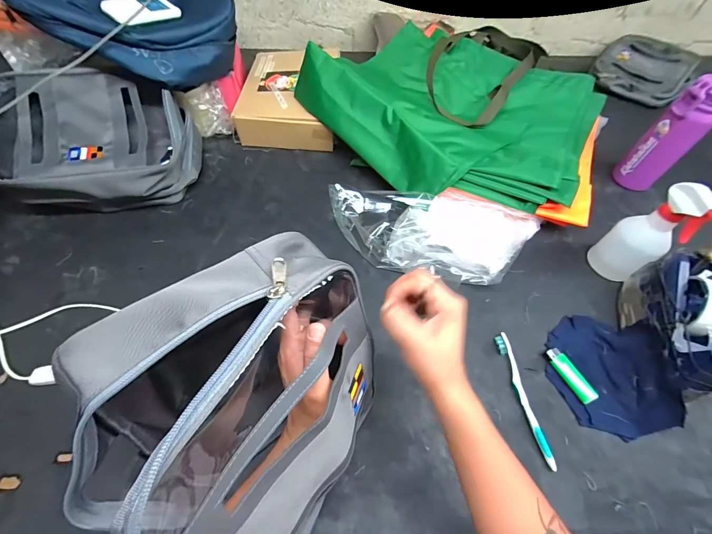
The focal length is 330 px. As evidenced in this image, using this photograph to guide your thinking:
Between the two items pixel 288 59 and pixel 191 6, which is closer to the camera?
pixel 191 6

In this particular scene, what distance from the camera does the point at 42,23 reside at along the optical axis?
511 mm

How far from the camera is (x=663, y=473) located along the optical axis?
41.8cm

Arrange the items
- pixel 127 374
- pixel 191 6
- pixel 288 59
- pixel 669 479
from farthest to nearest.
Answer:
1. pixel 288 59
2. pixel 191 6
3. pixel 669 479
4. pixel 127 374

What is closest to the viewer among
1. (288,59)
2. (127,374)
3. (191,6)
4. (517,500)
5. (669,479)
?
(127,374)

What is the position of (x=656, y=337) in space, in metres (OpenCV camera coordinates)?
(0.419, 0.098, 0.456)

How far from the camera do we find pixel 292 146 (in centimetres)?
71.3

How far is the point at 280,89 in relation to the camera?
0.723 metres

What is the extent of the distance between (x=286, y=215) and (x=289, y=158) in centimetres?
16.3

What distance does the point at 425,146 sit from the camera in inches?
22.79

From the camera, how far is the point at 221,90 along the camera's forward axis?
2.292ft

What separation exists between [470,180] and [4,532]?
2.591ft

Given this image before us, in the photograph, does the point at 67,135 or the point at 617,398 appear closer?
the point at 617,398

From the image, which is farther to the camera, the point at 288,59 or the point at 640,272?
the point at 288,59

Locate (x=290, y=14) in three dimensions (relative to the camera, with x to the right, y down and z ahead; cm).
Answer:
(-18.8, -72.6, 94.1)

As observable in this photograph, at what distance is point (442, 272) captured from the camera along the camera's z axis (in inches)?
22.69

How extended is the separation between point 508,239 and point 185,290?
0.551 metres

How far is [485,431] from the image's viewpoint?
28.5cm

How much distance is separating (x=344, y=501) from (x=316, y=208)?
1.560 ft

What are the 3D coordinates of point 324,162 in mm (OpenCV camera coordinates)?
(-69, -230, 719)

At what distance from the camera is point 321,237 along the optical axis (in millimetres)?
611

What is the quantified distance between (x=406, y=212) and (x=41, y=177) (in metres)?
0.593

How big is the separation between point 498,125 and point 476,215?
23.2 centimetres
